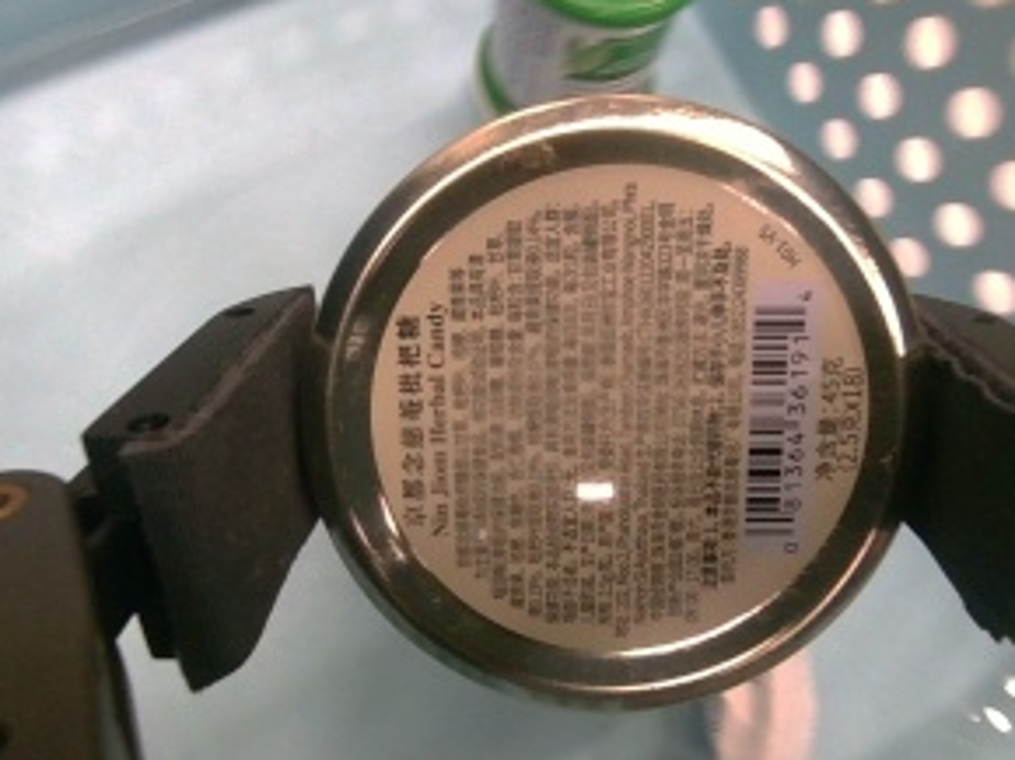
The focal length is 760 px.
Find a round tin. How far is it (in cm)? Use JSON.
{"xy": [617, 330], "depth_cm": 7.5}
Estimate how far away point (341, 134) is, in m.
0.17
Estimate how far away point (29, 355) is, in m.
0.16
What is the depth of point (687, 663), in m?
0.08
